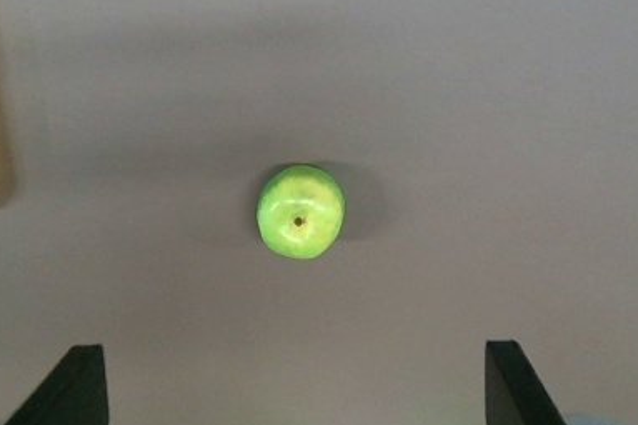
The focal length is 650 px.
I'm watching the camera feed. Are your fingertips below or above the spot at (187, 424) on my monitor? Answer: The fingertips appear above the spot at (187, 424) in the camera image.
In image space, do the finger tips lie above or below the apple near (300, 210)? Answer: The finger tips appear below the apple near (300, 210) in the frame.
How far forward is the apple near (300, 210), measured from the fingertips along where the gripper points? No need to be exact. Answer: 15 in ahead.
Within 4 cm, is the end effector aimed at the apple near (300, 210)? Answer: No
